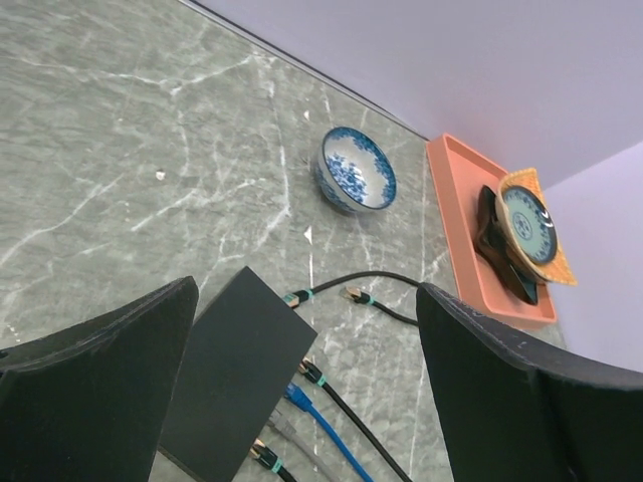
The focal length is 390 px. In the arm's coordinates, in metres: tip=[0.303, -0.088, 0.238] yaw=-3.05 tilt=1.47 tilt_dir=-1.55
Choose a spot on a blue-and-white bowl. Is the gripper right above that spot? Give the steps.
Blue-and-white bowl: at (354, 171)
Spot straight below the gripper: (143, 390)
Error right in the picture ≈ 0.196 m
Error up in the picture ≈ 0.312 m
Picture right, in the arm's axes = (cos(yaw), sin(yaw)) = (cos(-3.05), sin(-3.05)) = (-0.996, -0.091)
Picture up, in the arm's axes = (-sin(yaw), cos(yaw)) = (0.091, -0.996)
Move = error right × picture right + error up × picture up = 0.196 × (-0.996, -0.091) + 0.312 × (0.091, -0.996) = (-0.167, -0.329) m
Target = tip + move = (0.303, -0.088) + (-0.167, -0.329) = (0.136, -0.417) m
Length of the move = √((-0.167)² + (-0.329)²) = 0.369 m
Lined up (within 0.02 m)? 0.369 ≥ 0.02, so no
